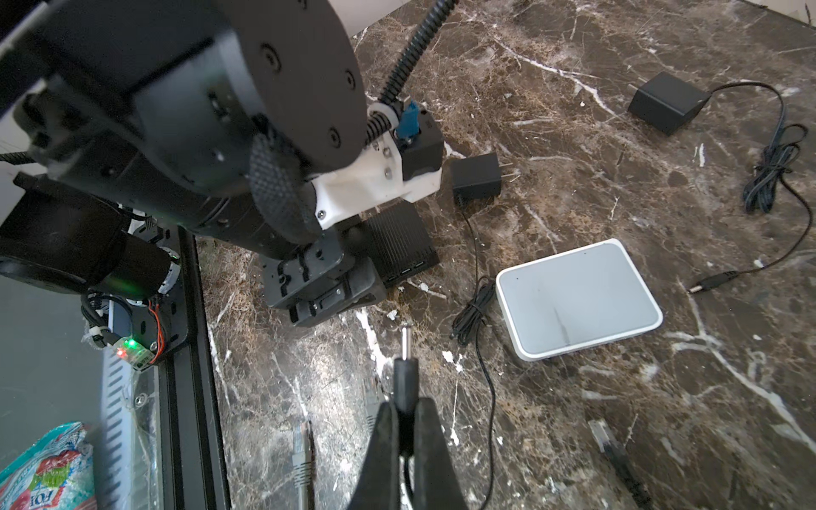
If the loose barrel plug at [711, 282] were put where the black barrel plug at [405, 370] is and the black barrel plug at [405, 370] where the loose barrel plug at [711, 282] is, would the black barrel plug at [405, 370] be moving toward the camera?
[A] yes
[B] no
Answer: B
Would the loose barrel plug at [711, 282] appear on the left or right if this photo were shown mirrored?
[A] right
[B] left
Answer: B
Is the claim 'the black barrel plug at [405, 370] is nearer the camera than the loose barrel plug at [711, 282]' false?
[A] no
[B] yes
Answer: A
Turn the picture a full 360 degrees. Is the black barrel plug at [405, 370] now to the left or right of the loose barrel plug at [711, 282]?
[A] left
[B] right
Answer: A
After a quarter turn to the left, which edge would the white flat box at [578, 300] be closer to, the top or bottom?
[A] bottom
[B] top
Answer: B
